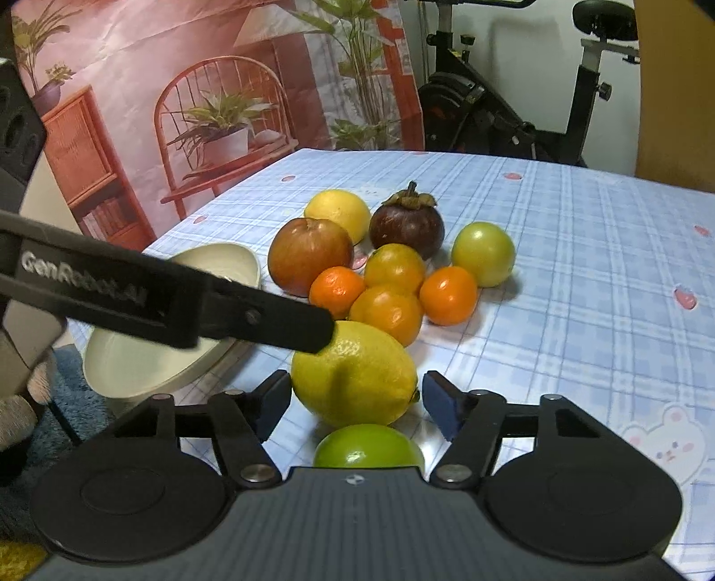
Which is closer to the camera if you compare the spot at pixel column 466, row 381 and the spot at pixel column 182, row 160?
The spot at pixel column 466, row 381
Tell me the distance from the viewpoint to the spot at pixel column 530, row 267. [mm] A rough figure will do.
239 mm
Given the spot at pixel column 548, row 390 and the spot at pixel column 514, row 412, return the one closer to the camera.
The spot at pixel column 514, row 412
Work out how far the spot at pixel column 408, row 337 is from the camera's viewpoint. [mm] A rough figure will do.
188 mm
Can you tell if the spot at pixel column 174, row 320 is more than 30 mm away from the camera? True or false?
True
